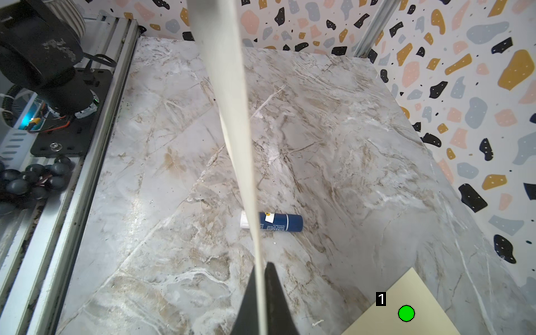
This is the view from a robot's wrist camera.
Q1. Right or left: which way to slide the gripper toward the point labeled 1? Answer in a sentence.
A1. With respect to the fingers, the point labeled 1 is located on the right.

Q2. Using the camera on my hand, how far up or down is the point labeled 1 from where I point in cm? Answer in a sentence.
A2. Measured in the wrist cam image, the point labeled 1's vertical distance from the end effector's aim line is 22.6 cm down.

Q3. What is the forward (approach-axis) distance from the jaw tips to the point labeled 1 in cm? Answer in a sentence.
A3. Ignoring sideways offset, the point labeled 1 is ahead of the fingertips along the gripper's axis by 9.5 cm.

